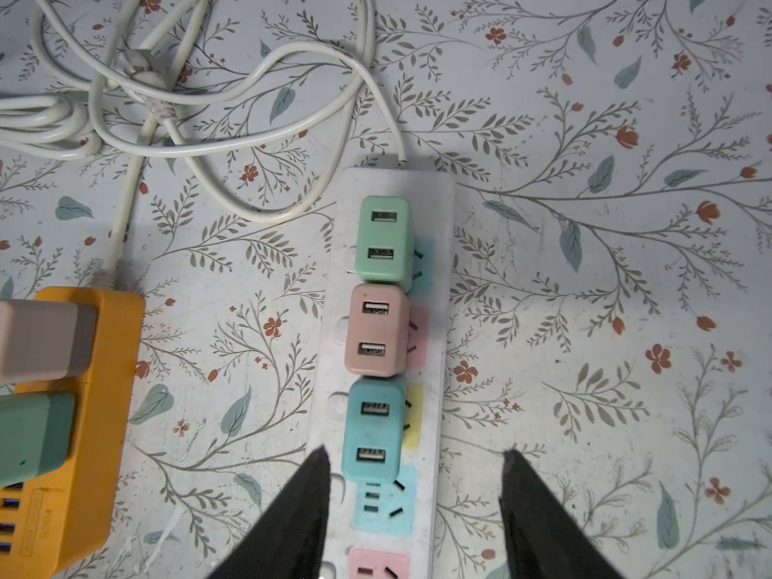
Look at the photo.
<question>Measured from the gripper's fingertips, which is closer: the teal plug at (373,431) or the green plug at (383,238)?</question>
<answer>the teal plug</answer>
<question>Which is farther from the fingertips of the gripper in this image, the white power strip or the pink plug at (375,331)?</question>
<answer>the white power strip</answer>
